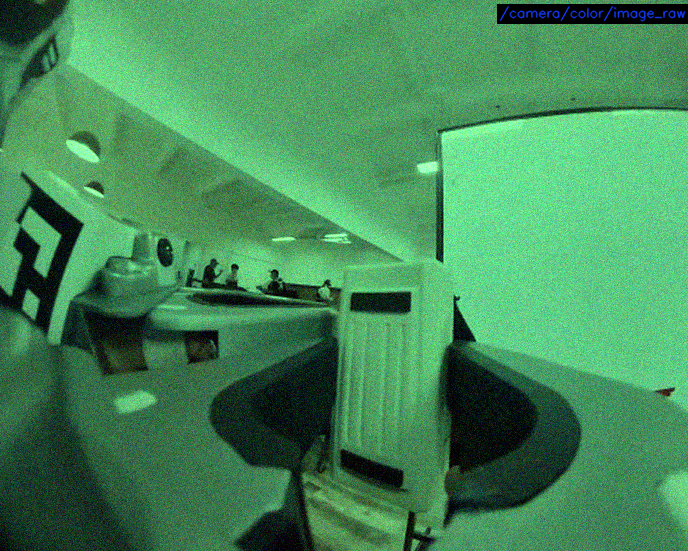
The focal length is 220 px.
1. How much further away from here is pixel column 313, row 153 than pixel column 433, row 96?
0.67 m
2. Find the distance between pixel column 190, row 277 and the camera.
6.15 m
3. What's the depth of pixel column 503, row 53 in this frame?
1.19 m
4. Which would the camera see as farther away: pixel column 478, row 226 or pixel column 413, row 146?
pixel column 413, row 146
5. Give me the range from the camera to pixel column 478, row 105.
1.92 m
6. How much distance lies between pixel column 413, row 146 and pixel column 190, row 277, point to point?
6.69 m
